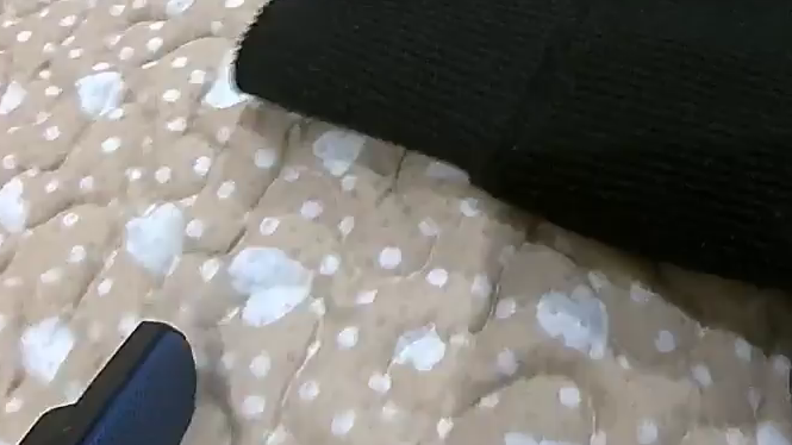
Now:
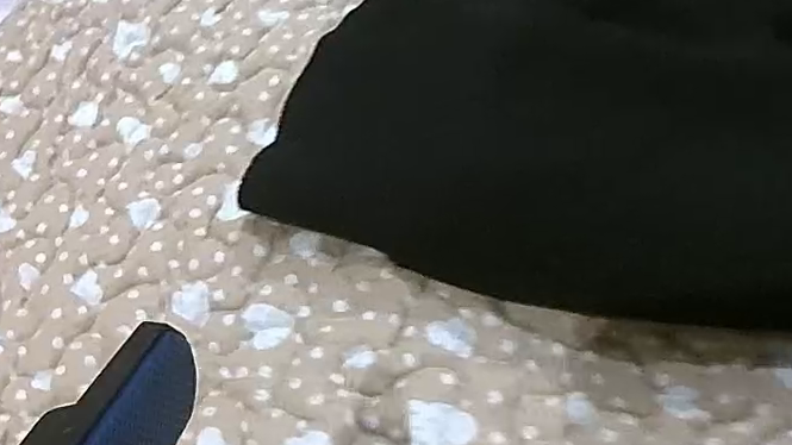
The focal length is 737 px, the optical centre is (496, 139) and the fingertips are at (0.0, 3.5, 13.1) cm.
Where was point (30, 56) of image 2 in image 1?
out of view
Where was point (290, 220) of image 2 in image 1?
[313, 112]
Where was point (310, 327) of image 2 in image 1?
[339, 292]
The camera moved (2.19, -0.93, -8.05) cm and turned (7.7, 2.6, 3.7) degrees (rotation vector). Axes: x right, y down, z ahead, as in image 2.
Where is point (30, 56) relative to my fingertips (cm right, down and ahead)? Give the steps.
Match in image 1: out of view, so can't triangulate
Depth by eye ≈ 26.3 cm
Right of the camera ≈ -19.6 cm
Down from the camera ≈ -3.5 cm
Offset = (right, down, depth) - fingertips = (-19.6, -3.5, 26.3) - (0.0, 3.5, 13.1) = (-19.6, -7.0, 13.2) cm
Between the fingers? no
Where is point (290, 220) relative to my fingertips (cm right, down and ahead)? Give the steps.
Match in image 1: (313, 112)
Lens distortion: too large to triangulate
Depth by eye ≈ 20.8 cm
Right of the camera ≈ -6.0 cm
Down from the camera ≈ 2.4 cm
Offset = (right, down, depth) - fingertips = (-6.0, 2.4, 20.8) - (0.0, 3.5, 13.1) = (-6.0, -1.1, 7.7) cm
Between the fingers? no
